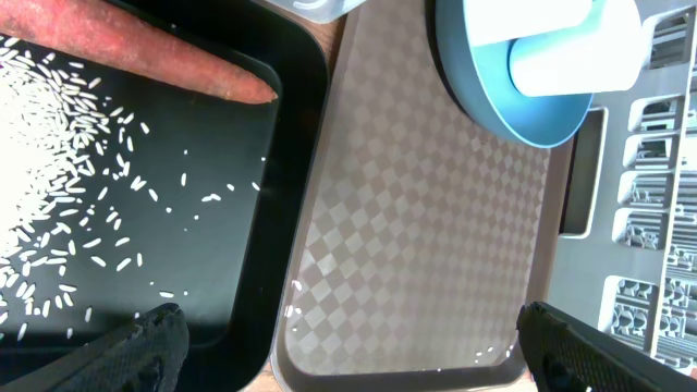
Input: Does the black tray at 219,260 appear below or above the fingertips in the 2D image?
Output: Above.
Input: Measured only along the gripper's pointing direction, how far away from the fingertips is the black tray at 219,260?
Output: Approximately 8.8 centimeters.
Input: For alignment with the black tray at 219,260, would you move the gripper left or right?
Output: Left.
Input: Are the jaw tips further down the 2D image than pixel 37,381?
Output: No.
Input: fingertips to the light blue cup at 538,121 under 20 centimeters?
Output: No.
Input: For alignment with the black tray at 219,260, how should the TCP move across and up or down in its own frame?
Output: 7.2 centimeters left, 4.5 centimeters down.
